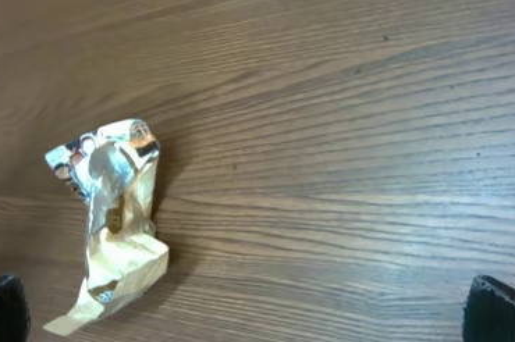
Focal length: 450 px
Q1. How far ahead of the fingertips, along the gripper's axis, is the packet at (116, 227)? Reply in plain English.
A1. The packet at (116, 227) is 26.0cm ahead.

Q2. How far must the arm move sideways so the gripper is aligned with the packet at (116, 227)? Reply in plain English.
A2. I'd say 11.6cm to the left.

